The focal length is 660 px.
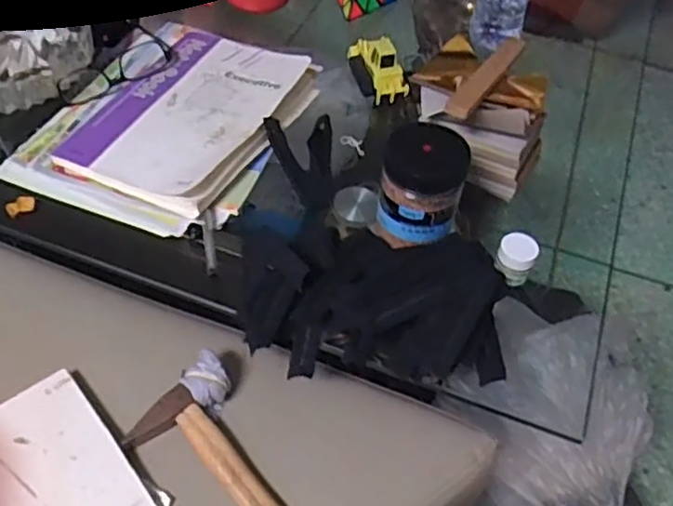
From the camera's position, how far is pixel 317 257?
634 mm

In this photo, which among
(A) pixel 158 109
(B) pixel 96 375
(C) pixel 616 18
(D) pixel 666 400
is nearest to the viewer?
(B) pixel 96 375

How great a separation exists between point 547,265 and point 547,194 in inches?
7.73

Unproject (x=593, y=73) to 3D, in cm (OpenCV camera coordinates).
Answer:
(67.1, -46.7, 173.3)

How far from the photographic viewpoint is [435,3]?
1.201 metres

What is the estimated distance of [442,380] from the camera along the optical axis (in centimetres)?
55.1

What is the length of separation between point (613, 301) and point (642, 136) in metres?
0.631

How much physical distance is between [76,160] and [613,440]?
624mm

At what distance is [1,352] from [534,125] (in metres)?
0.583

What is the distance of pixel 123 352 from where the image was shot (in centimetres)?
63.9

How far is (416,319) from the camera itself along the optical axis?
570mm

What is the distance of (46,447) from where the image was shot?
54.4 centimetres

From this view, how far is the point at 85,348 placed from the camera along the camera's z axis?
643 mm

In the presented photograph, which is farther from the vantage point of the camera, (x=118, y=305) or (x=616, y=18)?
(x=616, y=18)

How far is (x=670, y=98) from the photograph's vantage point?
5.671ft

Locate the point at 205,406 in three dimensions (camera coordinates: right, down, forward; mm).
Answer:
(-112, 131, 567)

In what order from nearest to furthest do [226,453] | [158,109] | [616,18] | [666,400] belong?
1. [226,453]
2. [158,109]
3. [666,400]
4. [616,18]

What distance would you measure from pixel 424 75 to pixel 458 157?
7.53 inches

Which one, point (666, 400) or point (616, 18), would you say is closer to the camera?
point (666, 400)

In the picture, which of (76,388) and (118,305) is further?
(118,305)

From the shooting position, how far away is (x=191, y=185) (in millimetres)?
641

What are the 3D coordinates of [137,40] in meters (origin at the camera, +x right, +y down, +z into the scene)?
(-0.249, -0.265, 0.829)

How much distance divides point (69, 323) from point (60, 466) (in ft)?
0.528
